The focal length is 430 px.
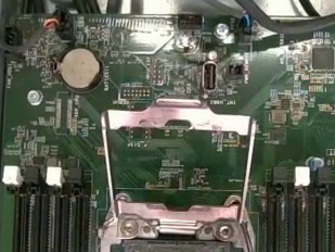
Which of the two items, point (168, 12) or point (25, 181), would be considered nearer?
point (25, 181)

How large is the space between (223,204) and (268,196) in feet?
0.072

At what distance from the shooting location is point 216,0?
0.237 metres

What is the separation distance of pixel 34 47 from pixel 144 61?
0.058 meters

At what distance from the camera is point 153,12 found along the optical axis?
9.46 inches

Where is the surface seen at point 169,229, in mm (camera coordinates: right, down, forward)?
(1, 49, 202)

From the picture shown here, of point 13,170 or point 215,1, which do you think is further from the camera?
point 215,1

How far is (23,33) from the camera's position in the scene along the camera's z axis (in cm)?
22.8

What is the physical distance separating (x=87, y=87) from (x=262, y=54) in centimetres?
9.0

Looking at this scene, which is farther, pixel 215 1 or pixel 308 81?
pixel 215 1

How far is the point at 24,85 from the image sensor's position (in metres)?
0.225

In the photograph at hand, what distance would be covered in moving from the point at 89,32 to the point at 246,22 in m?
0.081

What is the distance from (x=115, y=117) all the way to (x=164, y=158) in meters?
0.031

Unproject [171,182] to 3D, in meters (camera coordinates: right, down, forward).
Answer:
(0.002, 0.028, 0.214)

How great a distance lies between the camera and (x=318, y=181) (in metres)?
0.192

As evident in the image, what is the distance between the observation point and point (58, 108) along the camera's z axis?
8.77 inches

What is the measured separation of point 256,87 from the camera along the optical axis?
21.7 centimetres

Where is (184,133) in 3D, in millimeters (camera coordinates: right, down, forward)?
(9, 4, 213)

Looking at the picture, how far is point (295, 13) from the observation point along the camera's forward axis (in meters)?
0.234

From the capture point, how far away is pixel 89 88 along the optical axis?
220mm

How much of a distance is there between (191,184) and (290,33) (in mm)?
89
